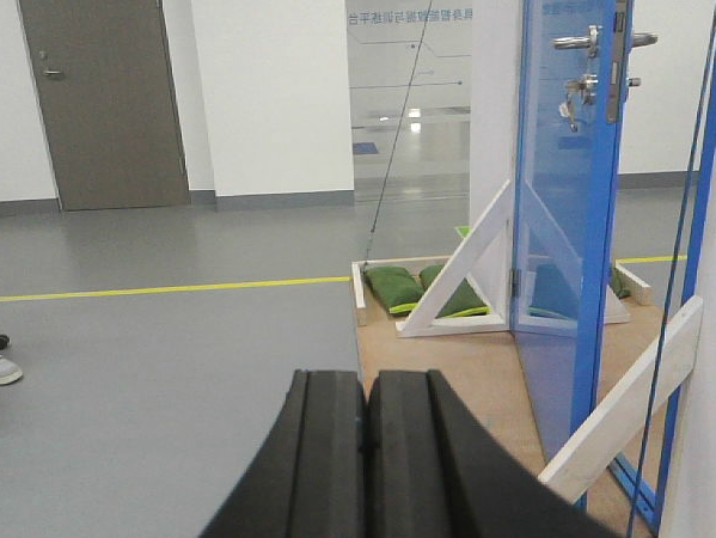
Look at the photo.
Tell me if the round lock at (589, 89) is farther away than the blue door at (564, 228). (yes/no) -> No.
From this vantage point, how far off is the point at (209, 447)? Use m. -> Around 1.7 metres.
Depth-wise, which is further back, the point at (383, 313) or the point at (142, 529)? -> The point at (383, 313).
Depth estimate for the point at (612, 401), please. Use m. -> Around 1.1 metres.
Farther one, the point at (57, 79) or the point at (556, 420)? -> The point at (57, 79).
